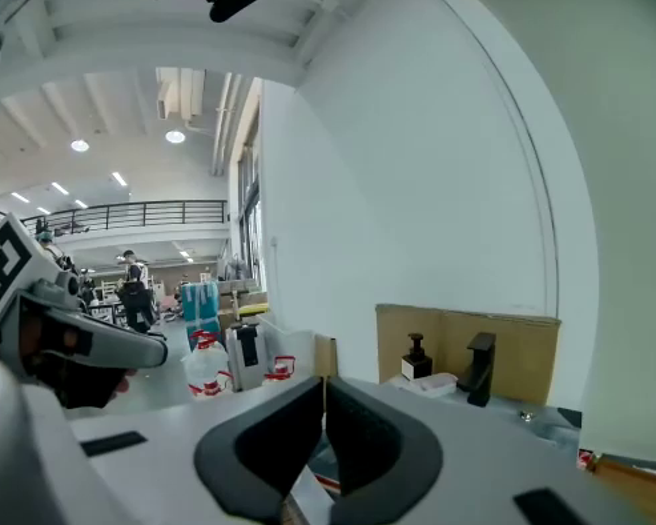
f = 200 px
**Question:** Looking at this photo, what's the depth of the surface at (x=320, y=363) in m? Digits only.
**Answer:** 1.16

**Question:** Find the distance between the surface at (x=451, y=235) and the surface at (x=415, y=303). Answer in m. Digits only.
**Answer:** 0.25

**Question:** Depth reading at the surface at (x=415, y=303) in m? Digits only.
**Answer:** 0.64

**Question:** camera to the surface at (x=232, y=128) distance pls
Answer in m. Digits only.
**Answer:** 4.42

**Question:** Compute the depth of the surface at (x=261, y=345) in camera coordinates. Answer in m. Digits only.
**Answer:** 1.21

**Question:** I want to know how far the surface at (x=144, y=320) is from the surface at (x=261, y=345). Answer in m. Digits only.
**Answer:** 2.65

